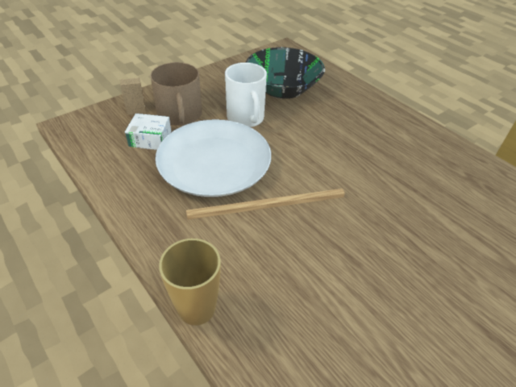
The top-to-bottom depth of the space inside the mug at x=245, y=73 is 95 millimeters.
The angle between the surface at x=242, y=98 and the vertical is 1 deg.
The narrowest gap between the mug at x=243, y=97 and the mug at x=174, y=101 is 53 millimeters.
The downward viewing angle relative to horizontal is 46 deg.
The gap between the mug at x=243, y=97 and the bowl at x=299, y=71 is 17 millimeters.
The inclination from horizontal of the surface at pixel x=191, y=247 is 87 deg.
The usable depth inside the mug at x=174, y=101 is 86 millimeters.
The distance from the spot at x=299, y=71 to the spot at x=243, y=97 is 246 millimeters.
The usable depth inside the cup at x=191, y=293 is 105 millimeters.
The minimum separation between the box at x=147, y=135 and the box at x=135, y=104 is 51 millimeters.
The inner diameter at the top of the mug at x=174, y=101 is 91 millimeters.
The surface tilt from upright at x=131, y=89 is 0 deg.
